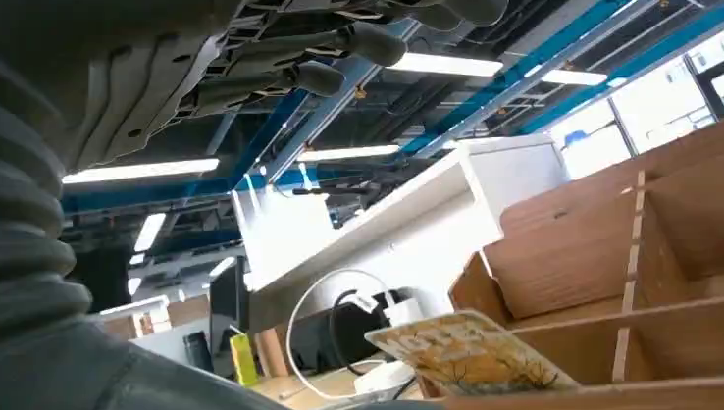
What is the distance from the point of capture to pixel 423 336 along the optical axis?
12.8 centimetres

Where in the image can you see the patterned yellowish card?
(467, 350)

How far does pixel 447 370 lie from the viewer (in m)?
0.140

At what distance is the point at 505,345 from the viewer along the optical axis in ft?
0.374

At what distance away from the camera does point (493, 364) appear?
126 mm
